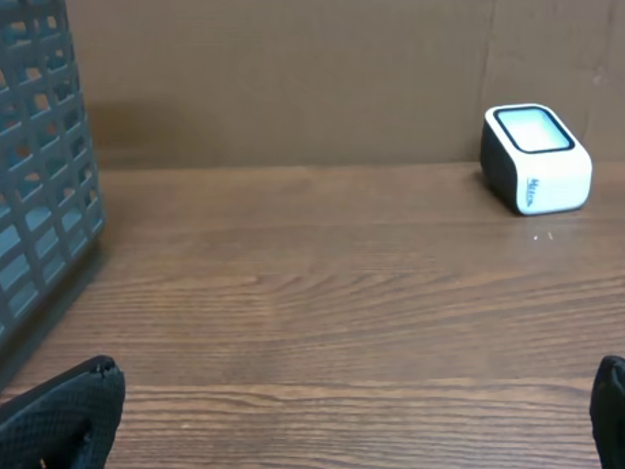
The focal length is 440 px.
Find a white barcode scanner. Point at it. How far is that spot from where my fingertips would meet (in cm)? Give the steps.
Where the fingertips would meet: at (348, 381), depth ≈ 9.5 cm
White barcode scanner: at (535, 161), depth ≈ 47.3 cm
Ahead = object depth - fingertip depth = 47.3 - 9.5 = 37.8 cm
Right of the fingertips ≈ 19.7 cm
Down from the fingertips ≈ -10.2 cm
Straight-line distance = √(ahead² + right² + down²) = √(37.8² + 19.7² + (-10.2)²) = 43.8 cm
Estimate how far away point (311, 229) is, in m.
0.481
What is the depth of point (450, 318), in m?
0.352
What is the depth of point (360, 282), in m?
0.396
